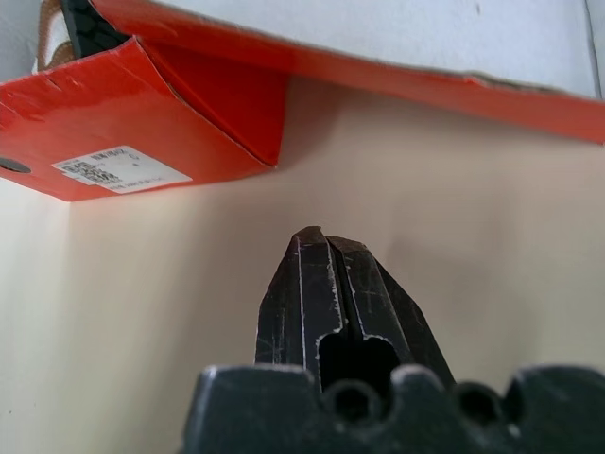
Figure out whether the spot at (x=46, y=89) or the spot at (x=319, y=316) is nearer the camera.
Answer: the spot at (x=319, y=316)
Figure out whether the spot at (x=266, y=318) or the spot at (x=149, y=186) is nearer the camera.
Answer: the spot at (x=266, y=318)
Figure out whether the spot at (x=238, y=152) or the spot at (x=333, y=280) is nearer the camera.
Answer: the spot at (x=333, y=280)
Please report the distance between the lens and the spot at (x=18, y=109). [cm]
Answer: 11.3 centimetres
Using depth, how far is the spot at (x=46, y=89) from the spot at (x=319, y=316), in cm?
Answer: 10.0 centimetres
